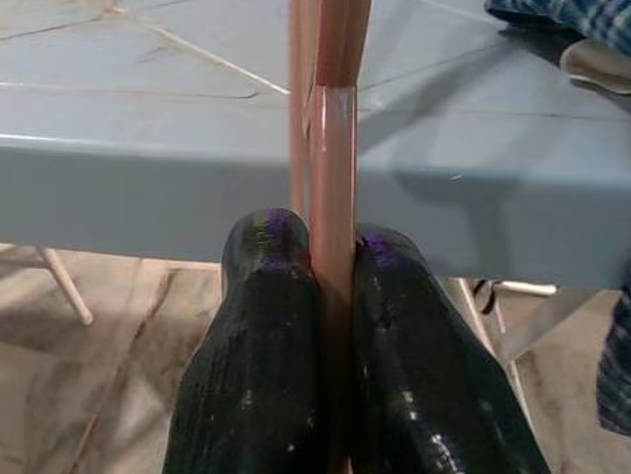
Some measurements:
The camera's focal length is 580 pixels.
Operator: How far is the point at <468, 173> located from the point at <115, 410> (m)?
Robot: 0.913 m.
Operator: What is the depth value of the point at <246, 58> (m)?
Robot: 0.208 m.
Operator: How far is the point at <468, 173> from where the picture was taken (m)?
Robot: 0.156 m.
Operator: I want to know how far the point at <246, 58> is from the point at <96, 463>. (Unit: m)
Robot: 0.839 m.
